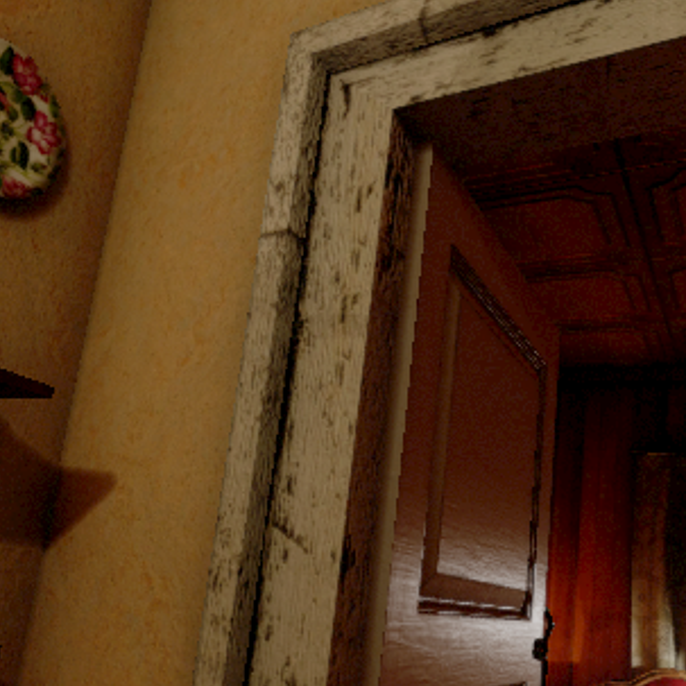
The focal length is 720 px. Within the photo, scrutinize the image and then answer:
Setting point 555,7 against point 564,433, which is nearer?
point 555,7

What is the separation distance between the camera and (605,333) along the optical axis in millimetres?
4686

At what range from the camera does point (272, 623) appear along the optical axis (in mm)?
1105

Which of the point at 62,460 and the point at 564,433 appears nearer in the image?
the point at 62,460

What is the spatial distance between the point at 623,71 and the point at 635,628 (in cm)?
421

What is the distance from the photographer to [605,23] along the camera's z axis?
3.94 ft

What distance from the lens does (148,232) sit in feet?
4.96

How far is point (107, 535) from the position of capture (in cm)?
130

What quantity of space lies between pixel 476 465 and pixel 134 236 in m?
0.87

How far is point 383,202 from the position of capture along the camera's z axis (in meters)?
1.28

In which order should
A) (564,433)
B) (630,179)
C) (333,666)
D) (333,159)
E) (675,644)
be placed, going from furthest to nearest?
1. (564,433)
2. (675,644)
3. (630,179)
4. (333,159)
5. (333,666)

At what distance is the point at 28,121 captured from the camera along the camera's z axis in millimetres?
1379

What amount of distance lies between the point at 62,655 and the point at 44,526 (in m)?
0.26

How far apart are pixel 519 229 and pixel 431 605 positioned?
240 cm

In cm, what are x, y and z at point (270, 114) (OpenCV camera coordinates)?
(-15, -45, 146)

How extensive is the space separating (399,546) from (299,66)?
34.9 inches

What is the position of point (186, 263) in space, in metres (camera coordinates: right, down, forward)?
(-0.32, -0.16, 1.43)

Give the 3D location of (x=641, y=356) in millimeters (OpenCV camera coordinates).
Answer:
(1810, 109, 5026)

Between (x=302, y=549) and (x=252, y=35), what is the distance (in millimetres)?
1061

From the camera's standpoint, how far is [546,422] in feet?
7.12

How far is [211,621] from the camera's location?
1.11 m

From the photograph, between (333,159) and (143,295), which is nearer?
(333,159)

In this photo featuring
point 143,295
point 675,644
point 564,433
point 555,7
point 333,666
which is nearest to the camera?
point 333,666
